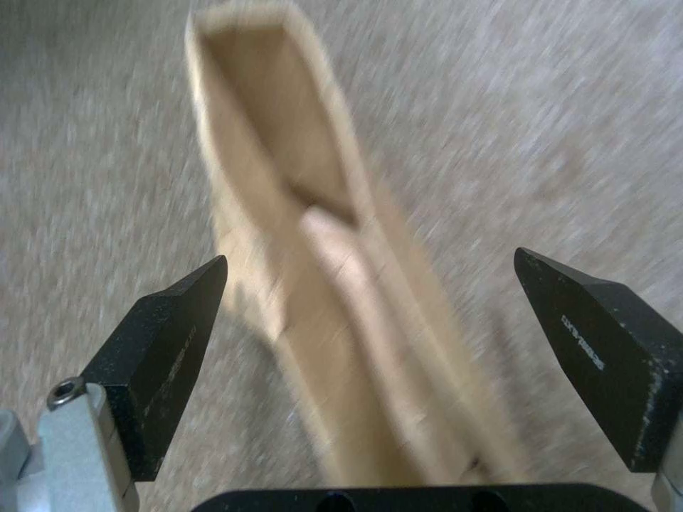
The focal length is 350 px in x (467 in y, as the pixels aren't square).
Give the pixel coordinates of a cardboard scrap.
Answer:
[312,284]

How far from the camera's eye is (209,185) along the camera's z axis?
0.591ft

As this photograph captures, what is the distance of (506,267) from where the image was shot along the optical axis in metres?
0.168
